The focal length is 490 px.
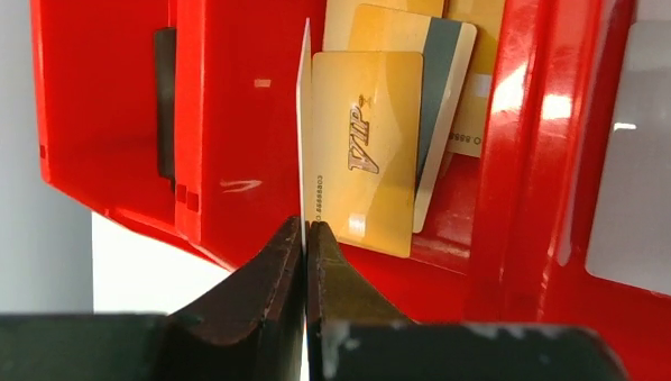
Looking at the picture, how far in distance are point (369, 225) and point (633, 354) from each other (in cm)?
10.5

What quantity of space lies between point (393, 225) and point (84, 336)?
181mm

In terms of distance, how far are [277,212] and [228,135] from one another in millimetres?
50

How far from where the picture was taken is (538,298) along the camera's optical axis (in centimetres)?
12.1

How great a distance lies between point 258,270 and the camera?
100 millimetres

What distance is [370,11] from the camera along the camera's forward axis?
7.83 inches

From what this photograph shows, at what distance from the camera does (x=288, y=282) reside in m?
0.10

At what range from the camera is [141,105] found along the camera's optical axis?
0.28m

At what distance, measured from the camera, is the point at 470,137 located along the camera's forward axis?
0.629 ft

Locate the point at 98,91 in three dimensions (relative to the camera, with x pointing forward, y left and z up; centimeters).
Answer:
(26.1, 13.0, 5.4)

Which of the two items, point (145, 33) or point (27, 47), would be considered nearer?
point (145, 33)

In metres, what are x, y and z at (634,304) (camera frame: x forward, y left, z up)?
(0.168, -0.102, -0.039)

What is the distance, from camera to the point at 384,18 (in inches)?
7.71

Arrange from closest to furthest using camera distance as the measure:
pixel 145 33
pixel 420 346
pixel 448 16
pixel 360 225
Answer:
pixel 420 346 → pixel 448 16 → pixel 360 225 → pixel 145 33

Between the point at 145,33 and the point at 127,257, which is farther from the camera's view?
the point at 127,257

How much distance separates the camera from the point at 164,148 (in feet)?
0.96

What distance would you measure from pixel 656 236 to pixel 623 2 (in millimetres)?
75
